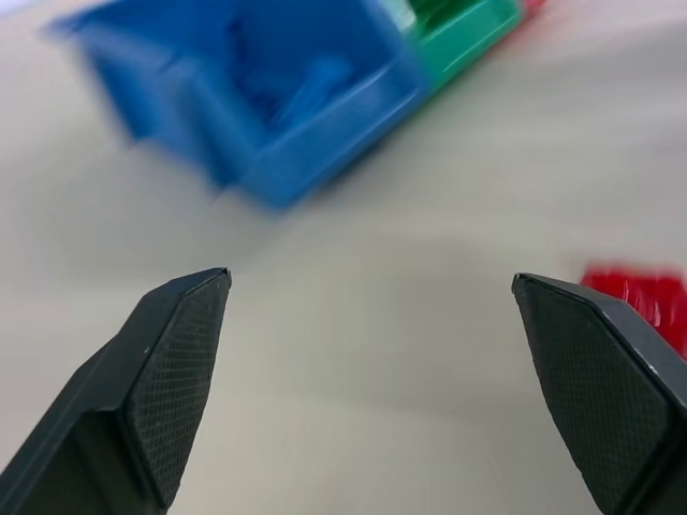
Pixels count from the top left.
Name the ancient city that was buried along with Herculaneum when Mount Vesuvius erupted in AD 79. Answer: Pompeii was buried along with Herculaneum in that eruption.
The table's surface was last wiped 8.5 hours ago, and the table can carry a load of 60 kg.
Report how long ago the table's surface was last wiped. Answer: 8.5 hours ago
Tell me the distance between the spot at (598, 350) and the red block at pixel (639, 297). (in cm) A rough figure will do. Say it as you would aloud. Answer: ten centimetres
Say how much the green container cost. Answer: The photo can't show what the green container cost.
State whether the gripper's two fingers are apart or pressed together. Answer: Apart
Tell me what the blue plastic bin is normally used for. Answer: It is normally used for holding and sorting small items.
